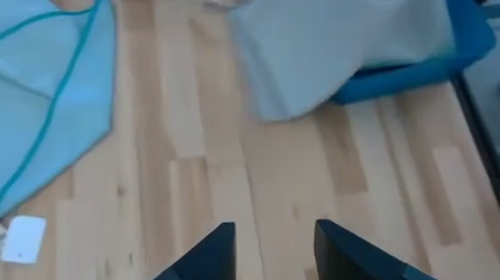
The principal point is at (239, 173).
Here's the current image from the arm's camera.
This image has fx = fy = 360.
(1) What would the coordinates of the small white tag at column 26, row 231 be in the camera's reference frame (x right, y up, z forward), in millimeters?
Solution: (-235, -63, 397)
